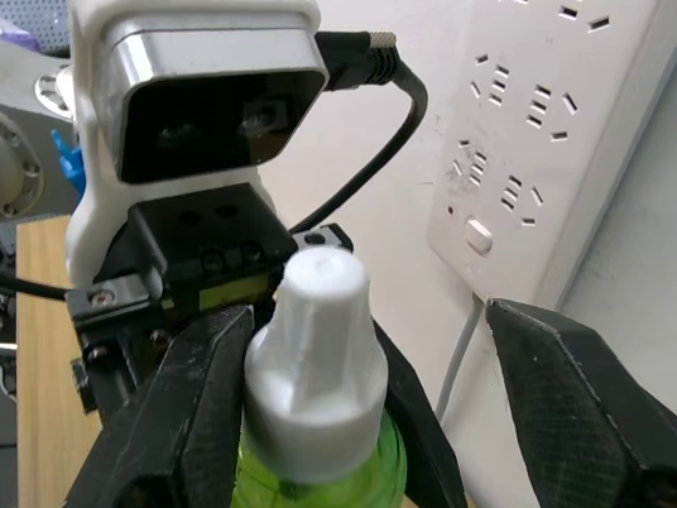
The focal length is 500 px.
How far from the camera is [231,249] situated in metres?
0.131

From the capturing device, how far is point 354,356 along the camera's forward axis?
0.086 metres

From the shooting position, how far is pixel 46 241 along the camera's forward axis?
59.2cm

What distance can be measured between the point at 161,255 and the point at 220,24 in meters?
0.057

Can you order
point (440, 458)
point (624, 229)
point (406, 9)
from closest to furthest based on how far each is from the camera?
point (440, 458)
point (624, 229)
point (406, 9)

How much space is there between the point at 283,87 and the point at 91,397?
9.1 centimetres

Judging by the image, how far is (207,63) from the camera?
9.0 cm

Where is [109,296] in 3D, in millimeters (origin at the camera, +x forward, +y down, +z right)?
(123, 11, -58)

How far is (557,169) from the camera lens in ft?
0.685

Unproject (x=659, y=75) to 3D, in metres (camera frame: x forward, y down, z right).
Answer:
(0.175, -0.063, 0.113)

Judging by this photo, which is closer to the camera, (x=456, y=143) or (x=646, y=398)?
(x=646, y=398)

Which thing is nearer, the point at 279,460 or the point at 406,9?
the point at 279,460

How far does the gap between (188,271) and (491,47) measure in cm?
17.6

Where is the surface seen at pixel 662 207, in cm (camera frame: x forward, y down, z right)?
(20.3, -1.9, 13.2)

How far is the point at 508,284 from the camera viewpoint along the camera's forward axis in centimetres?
25.2

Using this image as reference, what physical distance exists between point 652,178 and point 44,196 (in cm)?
24.7

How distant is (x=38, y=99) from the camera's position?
0.178 metres

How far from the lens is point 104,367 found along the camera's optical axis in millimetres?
123

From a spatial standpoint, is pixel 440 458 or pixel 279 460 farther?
pixel 440 458

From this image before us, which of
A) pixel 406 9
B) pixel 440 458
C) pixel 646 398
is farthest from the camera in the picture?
pixel 406 9

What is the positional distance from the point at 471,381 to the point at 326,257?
292mm

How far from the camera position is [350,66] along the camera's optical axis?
141mm

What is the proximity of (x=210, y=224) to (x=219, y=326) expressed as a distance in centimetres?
5.3
